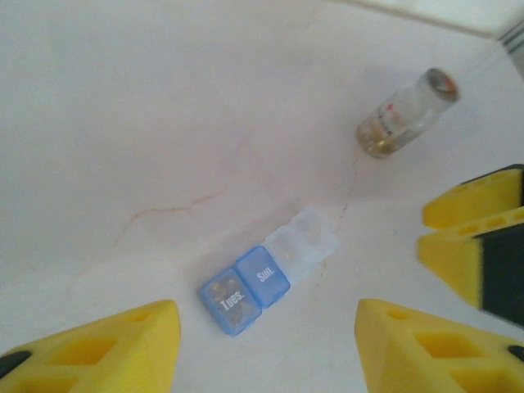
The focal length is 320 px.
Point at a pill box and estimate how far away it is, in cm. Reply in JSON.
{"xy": [266, 282], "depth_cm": 22.7}
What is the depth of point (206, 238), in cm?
24.7
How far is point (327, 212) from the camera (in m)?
0.301
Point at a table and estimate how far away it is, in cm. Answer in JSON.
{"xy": [123, 123], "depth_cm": 25.8}
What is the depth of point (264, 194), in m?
0.282
